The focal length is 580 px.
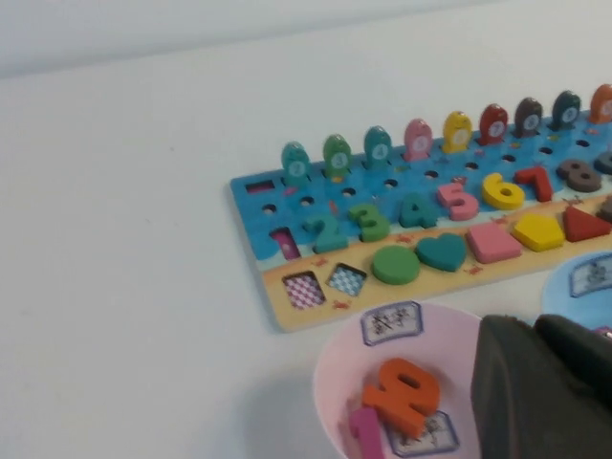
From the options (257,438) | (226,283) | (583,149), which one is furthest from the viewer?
(583,149)

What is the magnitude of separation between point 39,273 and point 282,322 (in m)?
0.18

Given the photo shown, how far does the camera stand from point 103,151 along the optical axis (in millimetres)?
523

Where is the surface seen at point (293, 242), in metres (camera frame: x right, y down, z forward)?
(-0.005, 0.004, 0.432)

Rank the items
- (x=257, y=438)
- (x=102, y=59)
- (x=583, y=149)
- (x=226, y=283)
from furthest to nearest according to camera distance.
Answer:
(x=102, y=59)
(x=583, y=149)
(x=226, y=283)
(x=257, y=438)

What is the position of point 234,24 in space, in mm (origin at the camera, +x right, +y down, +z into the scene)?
(-73, -240, 657)

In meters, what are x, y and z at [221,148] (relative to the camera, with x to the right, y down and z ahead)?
(-0.071, -0.080, 0.525)

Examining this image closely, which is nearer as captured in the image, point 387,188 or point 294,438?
point 294,438

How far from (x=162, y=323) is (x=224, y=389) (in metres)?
0.07

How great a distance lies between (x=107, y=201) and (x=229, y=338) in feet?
0.57

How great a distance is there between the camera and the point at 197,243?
44.2cm

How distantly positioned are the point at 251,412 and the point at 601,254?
0.752 ft

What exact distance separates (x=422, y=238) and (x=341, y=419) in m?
0.16

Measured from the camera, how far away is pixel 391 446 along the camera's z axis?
0.32 meters

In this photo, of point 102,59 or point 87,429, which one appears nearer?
point 87,429

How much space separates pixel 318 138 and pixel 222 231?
0.14 m

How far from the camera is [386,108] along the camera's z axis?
1.861 feet

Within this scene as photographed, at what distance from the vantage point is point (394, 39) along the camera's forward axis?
672 mm

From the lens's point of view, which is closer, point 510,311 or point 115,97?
point 510,311

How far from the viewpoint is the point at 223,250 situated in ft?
1.44

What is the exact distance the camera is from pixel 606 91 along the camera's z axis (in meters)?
0.52

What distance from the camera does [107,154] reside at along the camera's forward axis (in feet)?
1.70

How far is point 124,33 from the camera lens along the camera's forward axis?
24.61 inches
